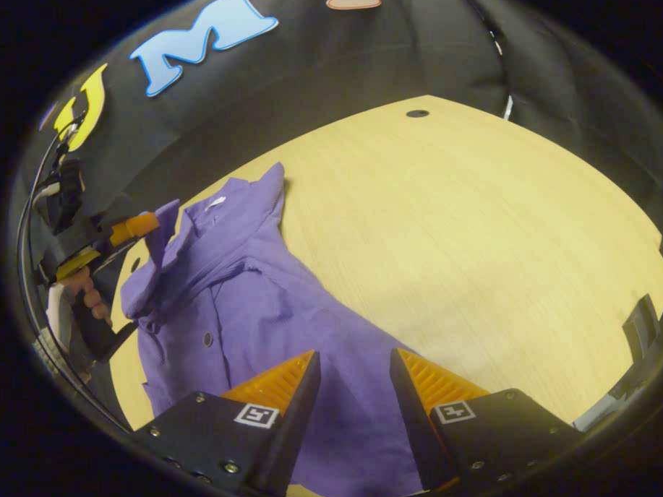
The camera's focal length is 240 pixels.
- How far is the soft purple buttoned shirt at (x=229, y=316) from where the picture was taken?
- 246 mm.
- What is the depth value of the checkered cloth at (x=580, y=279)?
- I don't see any checkered cloth in this image.
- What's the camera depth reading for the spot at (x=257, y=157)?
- 572 mm.
